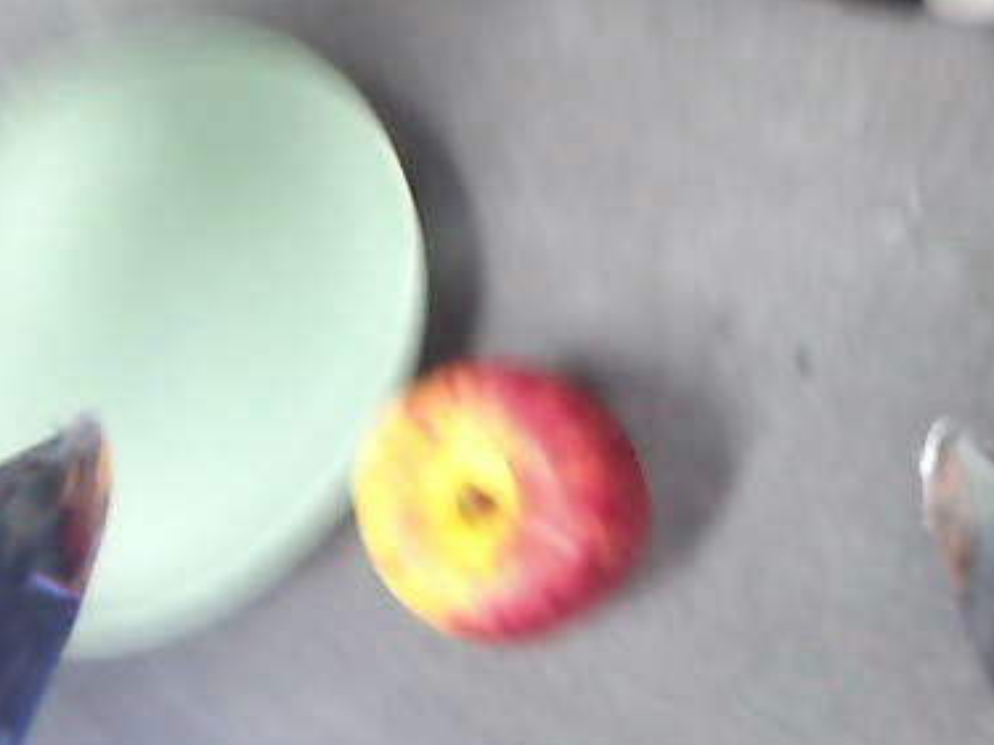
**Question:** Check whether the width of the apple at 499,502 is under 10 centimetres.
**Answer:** yes

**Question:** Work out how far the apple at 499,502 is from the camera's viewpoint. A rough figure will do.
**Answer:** 28 centimetres

